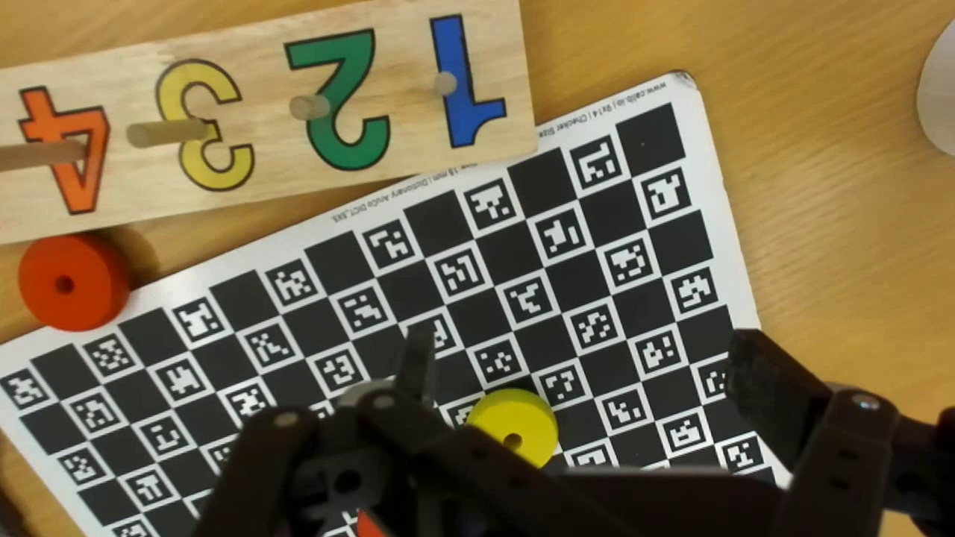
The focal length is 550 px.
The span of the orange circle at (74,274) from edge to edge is 3.8 centimetres.
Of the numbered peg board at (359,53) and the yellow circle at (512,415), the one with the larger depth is the yellow circle.
